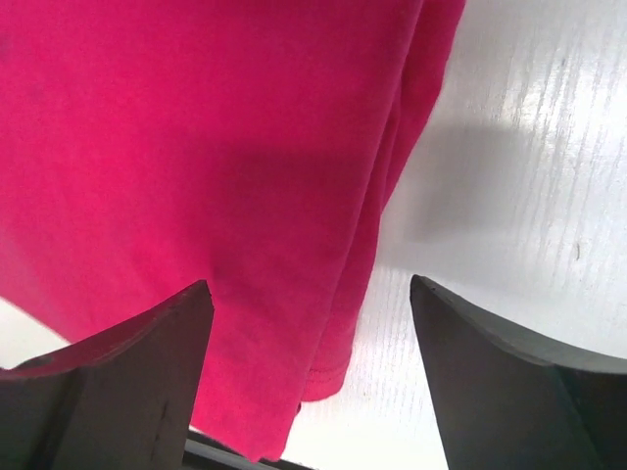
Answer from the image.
<question>I'd like to know the distance between the surface at [423, 136] and the surface at [586, 92].
a) 5.4 cm
b) 10.1 cm</question>
<answer>a)</answer>
<question>Distance from camera to the surface at [268, 333]: does it exceed 35 cm?
a) No
b) Yes</question>
<answer>a)</answer>
<question>What depth does the camera see the surface at [423, 136] at?
a) 67.7 cm
b) 31.4 cm
c) 14.6 cm
d) 6.8 cm</question>
<answer>c)</answer>
<question>Distance of the surface at [64, 161] from the lens?
a) 18.2 cm
b) 58.0 cm
c) 32.4 cm
d) 103.7 cm</question>
<answer>a)</answer>
